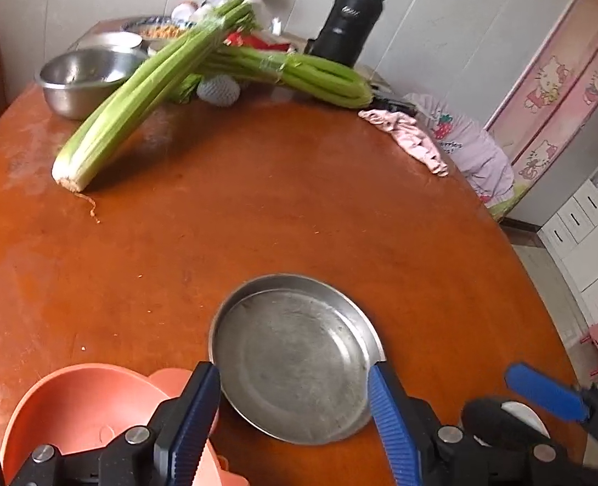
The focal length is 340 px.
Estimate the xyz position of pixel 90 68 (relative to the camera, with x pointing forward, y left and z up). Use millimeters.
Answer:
(376, 299, 266)

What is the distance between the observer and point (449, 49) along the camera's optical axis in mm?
1123

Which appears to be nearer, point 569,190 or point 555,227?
point 569,190

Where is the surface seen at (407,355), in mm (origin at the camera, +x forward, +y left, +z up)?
(290, -101, -103)

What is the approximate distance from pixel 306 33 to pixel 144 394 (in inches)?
45.22

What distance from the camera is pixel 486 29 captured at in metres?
1.049

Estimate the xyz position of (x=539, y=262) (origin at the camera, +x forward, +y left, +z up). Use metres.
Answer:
(2.389, -2.090, -0.103)

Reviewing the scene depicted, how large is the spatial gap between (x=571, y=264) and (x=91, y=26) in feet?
11.774

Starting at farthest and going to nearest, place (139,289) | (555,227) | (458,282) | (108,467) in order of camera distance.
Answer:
(555,227)
(458,282)
(139,289)
(108,467)

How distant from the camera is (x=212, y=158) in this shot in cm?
38.1

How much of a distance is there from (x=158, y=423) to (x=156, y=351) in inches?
6.09

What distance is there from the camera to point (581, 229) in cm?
224.1

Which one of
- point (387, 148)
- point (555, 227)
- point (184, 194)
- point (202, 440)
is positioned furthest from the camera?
point (555, 227)

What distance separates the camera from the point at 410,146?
59.5 centimetres

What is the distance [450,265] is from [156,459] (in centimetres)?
42.0

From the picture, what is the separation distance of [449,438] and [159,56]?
1.397 ft

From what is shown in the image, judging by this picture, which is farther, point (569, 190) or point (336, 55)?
point (569, 190)

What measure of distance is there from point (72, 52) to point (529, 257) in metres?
3.016

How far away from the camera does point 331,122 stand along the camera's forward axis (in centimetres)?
55.8

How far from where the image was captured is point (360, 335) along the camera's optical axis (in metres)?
0.275

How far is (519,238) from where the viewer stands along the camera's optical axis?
2467 mm

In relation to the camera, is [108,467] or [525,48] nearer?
[108,467]

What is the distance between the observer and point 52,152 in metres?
0.304
